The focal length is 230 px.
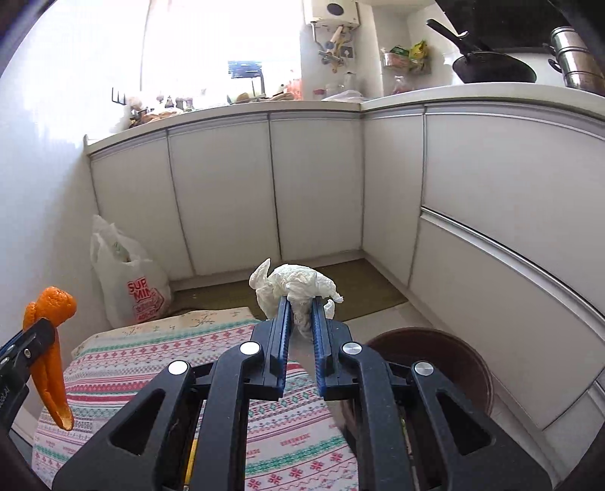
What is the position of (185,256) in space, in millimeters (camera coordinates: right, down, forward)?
(-502, 42, 908)

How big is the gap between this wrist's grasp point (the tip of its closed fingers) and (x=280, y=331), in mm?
40

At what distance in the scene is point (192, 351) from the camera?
0.385 metres

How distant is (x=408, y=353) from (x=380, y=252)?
619 millimetres

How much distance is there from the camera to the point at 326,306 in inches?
5.10

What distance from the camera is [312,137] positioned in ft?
2.818

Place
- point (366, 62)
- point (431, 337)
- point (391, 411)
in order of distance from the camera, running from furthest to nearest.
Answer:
point (366, 62) → point (431, 337) → point (391, 411)

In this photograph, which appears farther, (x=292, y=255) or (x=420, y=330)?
(x=292, y=255)

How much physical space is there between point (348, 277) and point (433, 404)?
3.342ft

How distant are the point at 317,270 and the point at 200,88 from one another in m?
1.297

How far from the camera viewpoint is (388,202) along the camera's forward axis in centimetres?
83.9

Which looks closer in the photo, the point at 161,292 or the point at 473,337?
the point at 473,337

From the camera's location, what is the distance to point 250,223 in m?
0.933

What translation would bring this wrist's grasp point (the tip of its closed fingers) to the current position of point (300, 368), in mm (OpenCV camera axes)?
(-4, 173, 235)

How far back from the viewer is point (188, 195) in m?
0.816

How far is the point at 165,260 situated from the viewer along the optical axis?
885mm

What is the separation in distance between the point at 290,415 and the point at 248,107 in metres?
0.904

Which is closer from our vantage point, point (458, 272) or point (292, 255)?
point (458, 272)

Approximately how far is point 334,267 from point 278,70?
1.258 metres

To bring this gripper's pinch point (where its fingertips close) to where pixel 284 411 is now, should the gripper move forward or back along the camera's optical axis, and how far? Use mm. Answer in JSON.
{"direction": "forward", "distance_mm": 149}

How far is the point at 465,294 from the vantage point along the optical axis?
1.696 ft

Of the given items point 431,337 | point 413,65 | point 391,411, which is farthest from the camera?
point 413,65

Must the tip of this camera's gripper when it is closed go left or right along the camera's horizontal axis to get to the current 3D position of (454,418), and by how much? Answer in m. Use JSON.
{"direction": "right", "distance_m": 0.045}

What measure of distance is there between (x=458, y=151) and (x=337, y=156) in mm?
534

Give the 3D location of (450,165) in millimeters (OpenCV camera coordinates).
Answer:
(393, -215, 503)

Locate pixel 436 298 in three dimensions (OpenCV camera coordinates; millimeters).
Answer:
(424, 164, 639)

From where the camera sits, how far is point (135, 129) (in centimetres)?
63.4
